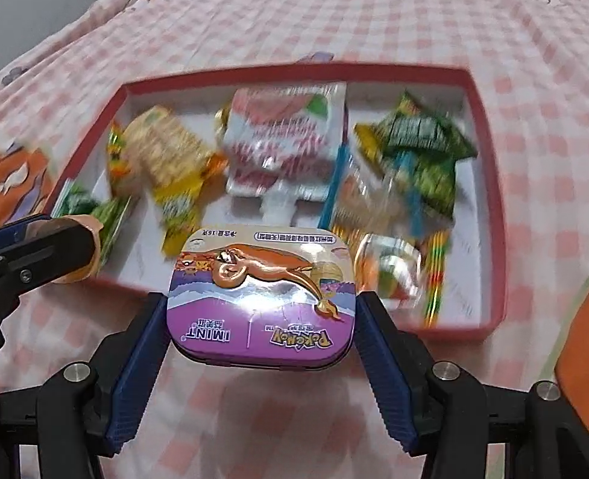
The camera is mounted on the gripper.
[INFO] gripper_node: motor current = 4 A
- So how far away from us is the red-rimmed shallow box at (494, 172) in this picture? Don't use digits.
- Seventeen centimetres
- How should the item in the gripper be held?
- Gently, by its two sides.
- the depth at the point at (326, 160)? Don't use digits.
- Twenty centimetres
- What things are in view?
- A mint tin, black gripper fingers, a red-rimmed box of wrapped snacks or candies, and a checked cloth.
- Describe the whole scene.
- A black gripper holds a purple and orange mint tin, with its printing upside down, in front of a shallow box with a red rim. The box holds several colourful plastic-wrapped packets and sits on a pink and white checked cloth. Orange patterned areas show at the left and right edges.
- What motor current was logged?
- The logged motor current was 4 A.
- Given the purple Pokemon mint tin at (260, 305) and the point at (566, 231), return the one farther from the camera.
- The point at (566, 231)
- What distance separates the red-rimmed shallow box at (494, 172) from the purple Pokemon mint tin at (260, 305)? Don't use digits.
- Fourteen centimetres
